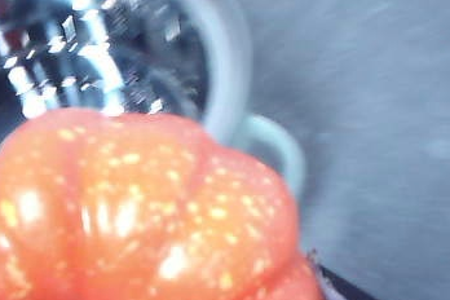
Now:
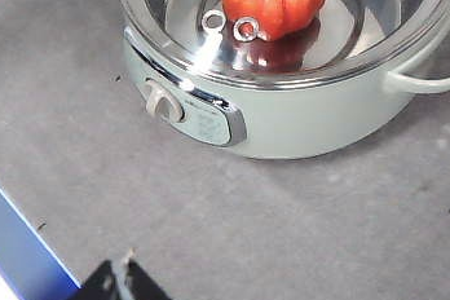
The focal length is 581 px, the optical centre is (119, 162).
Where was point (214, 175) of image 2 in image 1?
out of view
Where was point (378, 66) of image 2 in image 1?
hidden
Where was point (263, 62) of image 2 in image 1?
hidden
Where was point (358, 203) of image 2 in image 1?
out of view
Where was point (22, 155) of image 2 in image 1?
out of view
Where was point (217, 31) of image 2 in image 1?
out of view
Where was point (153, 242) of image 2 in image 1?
out of view
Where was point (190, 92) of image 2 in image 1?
out of view
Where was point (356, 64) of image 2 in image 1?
hidden
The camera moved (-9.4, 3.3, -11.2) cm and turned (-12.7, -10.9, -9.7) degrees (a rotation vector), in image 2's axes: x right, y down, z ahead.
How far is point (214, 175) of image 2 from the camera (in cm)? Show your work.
Match in image 1: out of view, so can't triangulate
Estimated depth ≈ 49.6 cm
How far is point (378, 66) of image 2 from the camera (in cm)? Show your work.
Match in image 1: hidden, so can't triangulate
Estimated depth ≈ 36.1 cm
